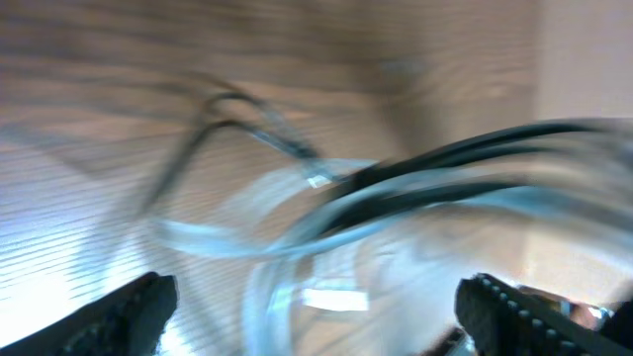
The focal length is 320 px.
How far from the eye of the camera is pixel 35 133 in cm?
16.6

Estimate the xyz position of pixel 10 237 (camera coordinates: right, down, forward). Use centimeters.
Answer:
(-16.0, 3.1, 16.5)

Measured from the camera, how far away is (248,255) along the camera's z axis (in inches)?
10.33

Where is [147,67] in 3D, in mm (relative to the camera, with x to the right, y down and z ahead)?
(-106, -69, 197)

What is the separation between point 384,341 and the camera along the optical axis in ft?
1.356

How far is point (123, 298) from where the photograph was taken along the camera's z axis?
76 mm

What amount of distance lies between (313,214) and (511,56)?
20.55 inches

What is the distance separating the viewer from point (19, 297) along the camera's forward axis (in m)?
0.170

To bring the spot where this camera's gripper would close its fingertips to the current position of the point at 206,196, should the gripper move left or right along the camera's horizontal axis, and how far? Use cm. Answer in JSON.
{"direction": "left", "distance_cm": 8.1}

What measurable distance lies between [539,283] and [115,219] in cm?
92.8

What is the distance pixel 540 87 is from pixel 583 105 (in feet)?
0.288

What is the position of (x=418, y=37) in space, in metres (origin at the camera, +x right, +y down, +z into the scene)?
(0.120, -0.170, 0.383)

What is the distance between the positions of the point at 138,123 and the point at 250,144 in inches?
3.13

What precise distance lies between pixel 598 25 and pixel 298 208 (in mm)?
727

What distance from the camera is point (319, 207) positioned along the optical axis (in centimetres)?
30.8

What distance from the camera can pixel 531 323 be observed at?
6.9 centimetres

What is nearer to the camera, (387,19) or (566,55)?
(387,19)

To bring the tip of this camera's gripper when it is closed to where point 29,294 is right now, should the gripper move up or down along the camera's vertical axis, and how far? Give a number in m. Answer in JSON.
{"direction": "down", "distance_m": 0.029}

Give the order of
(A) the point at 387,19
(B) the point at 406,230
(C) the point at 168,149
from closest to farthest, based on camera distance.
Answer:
(C) the point at 168,149 < (A) the point at 387,19 < (B) the point at 406,230

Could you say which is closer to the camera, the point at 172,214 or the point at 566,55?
the point at 172,214

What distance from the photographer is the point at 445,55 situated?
0.428m

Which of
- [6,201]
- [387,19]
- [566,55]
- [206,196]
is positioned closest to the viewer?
[6,201]

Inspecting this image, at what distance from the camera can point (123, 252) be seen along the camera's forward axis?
0.201 m

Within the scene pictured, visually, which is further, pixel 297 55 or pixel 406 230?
pixel 406 230

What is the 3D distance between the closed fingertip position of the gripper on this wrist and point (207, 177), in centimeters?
16.1

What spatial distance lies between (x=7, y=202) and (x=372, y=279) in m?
0.328

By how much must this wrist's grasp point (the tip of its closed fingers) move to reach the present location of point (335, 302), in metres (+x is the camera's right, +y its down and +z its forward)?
(0.019, 0.097, 0.245)
